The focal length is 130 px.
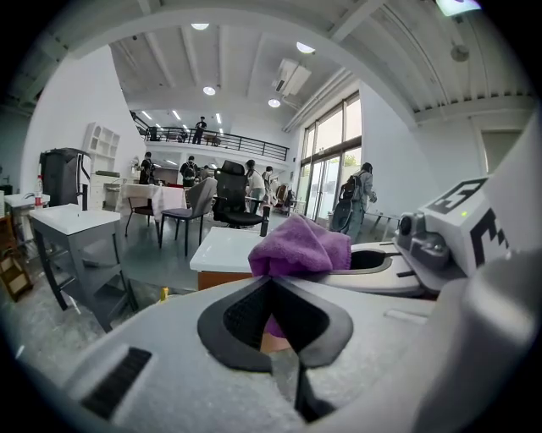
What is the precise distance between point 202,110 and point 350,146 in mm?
6048

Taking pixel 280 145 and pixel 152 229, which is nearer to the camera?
pixel 152 229

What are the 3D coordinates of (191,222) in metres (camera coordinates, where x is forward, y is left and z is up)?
(2.278, 1.559, -0.168)

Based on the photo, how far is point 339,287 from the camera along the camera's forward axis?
7.4 centimetres

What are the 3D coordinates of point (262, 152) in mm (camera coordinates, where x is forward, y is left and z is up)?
(5758, 400, 2953)

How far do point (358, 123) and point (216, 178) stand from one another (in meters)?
3.938

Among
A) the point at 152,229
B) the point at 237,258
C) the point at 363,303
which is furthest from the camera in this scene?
the point at 152,229

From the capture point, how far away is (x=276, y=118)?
18.018ft

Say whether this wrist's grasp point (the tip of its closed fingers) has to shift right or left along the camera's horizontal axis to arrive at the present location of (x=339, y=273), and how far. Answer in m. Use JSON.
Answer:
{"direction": "right", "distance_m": 0.044}

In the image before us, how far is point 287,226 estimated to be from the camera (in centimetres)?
11.9

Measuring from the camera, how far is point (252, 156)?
5.696 meters

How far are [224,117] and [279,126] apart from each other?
2684 millimetres

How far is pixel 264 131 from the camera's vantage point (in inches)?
219.22

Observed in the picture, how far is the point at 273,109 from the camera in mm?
5118

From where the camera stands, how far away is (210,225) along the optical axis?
91.48 inches

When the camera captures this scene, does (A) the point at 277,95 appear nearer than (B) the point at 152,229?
No

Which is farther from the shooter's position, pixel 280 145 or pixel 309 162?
pixel 280 145

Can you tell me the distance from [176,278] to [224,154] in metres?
5.667

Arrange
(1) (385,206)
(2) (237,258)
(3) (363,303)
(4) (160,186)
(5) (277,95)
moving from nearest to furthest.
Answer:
(3) (363,303), (2) (237,258), (4) (160,186), (1) (385,206), (5) (277,95)

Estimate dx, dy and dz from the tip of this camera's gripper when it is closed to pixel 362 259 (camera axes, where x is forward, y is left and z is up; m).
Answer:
(0.006, -0.090, 0.005)

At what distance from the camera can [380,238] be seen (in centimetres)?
169.4

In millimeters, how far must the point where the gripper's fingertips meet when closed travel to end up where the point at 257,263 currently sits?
22

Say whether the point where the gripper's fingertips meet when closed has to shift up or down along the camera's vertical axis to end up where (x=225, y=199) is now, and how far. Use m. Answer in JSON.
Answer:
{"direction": "up", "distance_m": 0.213}

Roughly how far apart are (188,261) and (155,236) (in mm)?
800

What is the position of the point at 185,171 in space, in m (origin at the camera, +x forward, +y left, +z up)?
(3.145, 2.423, 1.226)

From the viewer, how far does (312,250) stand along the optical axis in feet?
0.336

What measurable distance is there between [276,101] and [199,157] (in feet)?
13.559
